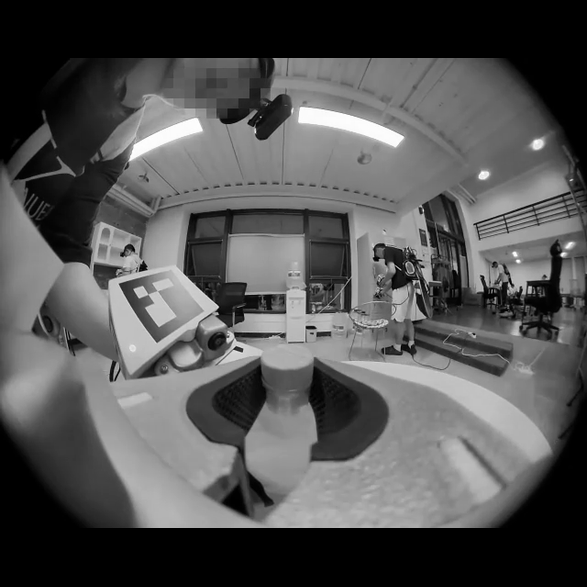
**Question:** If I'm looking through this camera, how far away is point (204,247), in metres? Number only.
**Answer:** 2.69

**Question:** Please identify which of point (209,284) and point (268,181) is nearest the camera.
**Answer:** point (268,181)

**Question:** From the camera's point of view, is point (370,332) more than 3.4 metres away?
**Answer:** nope

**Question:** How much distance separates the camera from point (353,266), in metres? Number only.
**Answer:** 2.68

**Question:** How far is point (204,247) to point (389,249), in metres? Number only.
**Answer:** 3.37

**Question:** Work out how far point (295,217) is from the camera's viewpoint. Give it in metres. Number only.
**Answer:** 2.88

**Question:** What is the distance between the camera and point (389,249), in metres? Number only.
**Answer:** 1.52

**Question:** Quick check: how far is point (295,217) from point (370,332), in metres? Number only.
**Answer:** 2.76

